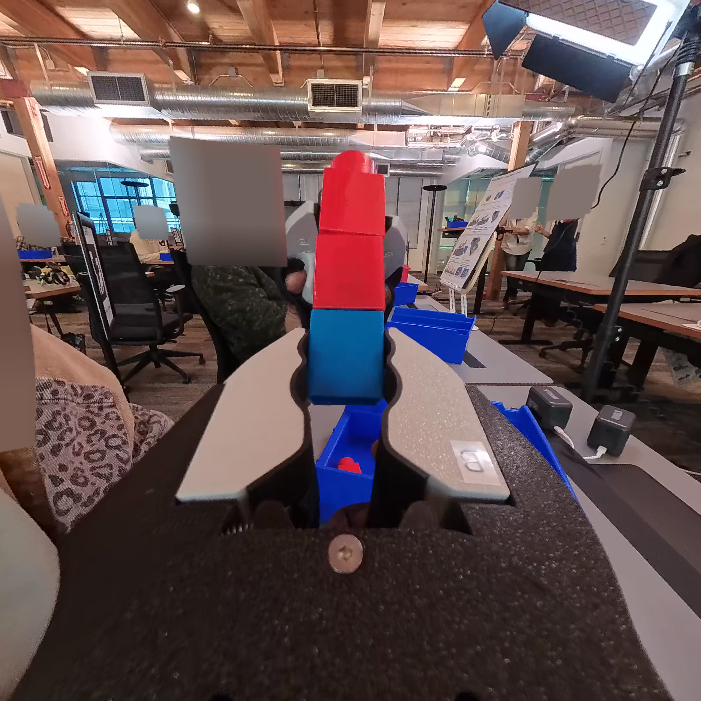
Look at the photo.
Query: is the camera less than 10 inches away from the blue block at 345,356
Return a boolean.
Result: true
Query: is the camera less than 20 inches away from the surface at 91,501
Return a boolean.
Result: true
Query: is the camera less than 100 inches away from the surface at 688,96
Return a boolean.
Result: false
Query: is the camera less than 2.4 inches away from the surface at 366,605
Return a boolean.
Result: true
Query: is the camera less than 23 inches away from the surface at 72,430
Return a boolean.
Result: true
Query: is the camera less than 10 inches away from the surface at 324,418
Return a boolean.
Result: false
